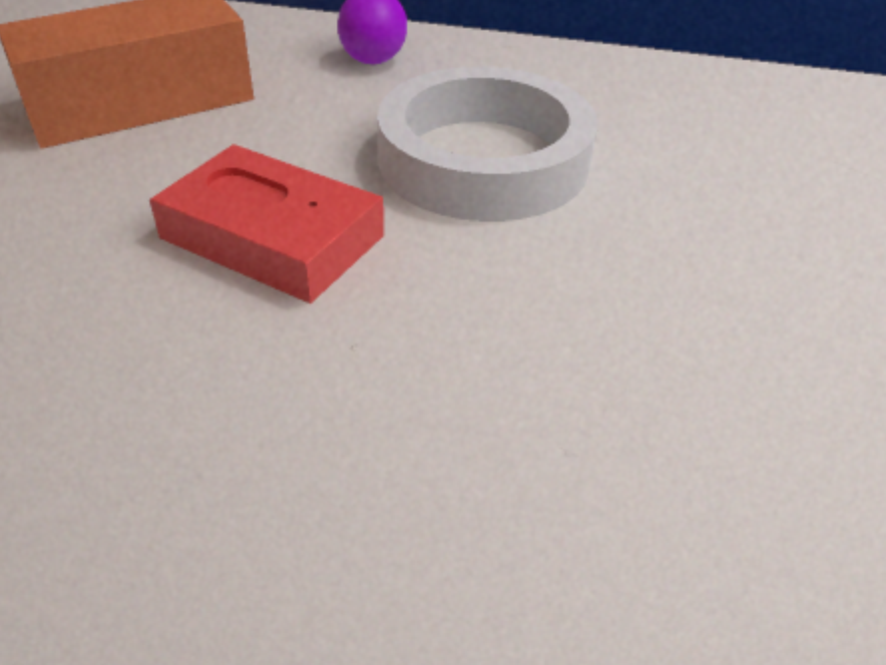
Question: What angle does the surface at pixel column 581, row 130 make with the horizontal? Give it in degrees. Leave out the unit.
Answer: 1

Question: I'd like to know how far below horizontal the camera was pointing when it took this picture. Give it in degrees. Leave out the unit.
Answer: 43

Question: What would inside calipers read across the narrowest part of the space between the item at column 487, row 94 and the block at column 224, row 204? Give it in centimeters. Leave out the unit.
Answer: 2.7

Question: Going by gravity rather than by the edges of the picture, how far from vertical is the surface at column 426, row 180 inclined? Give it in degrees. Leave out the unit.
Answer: 0

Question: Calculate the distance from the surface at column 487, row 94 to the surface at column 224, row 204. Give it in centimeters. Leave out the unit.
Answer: 15.6

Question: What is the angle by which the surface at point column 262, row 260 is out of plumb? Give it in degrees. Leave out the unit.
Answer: 0

